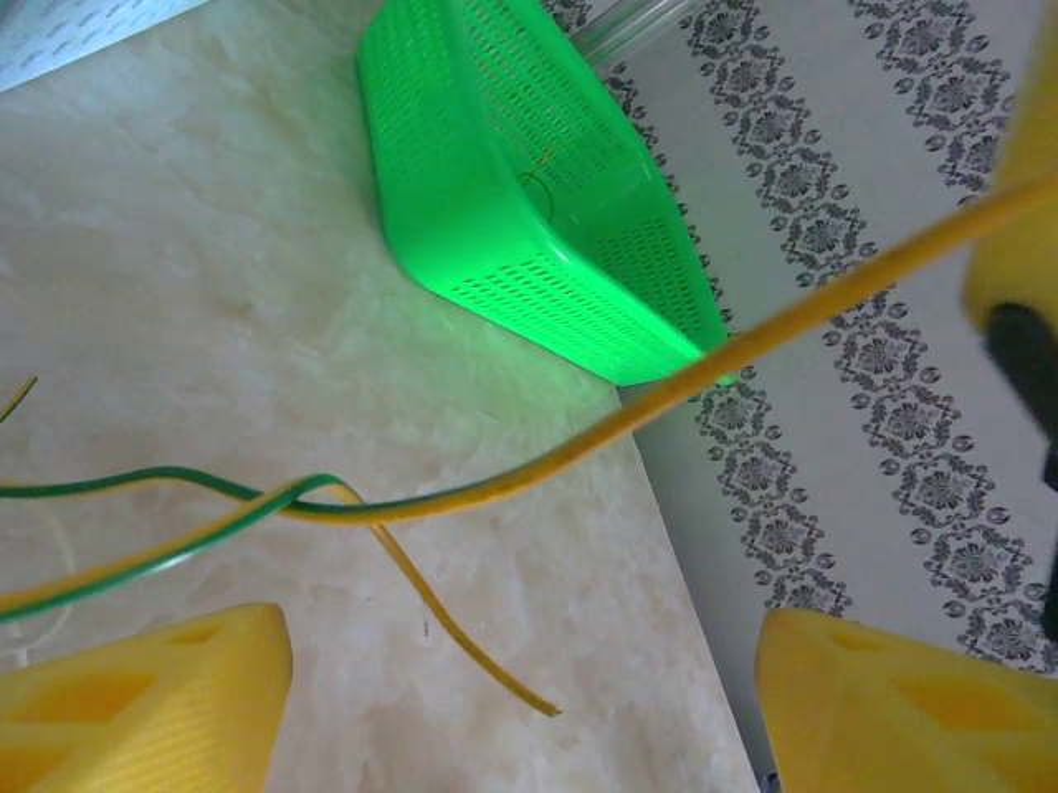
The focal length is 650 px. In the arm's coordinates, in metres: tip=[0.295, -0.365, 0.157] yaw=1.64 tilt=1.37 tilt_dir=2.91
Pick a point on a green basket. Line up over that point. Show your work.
Green basket: pixel (495, 215)
Where the gripper would land: (31, 776)
Offset right in the image ≈ 0.051 m
Offset up in the image ≈ 0.234 m
Image right, in the arm's axes = (cos(yaw), sin(yaw)) = (cos(1.64), sin(1.64)) = (-0.069, 0.998)
Image up, in the arm's axes = (-sin(yaw), cos(yaw)) = (-0.998, -0.069)
Move = offset right × image right + offset up × image up = 0.051 × (-0.069, 0.998) + 0.234 × (-0.998, -0.069) = (-0.237, 0.035) m
Target = tip + move = (0.295, -0.365) + (-0.237, 0.035) = (0.058, -0.330) m
Length of the move = √((-0.237)² + 0.035²) = 0.240 m
Lined up already (within 0.02 m)? 0.240 ≥ 0.02, so no
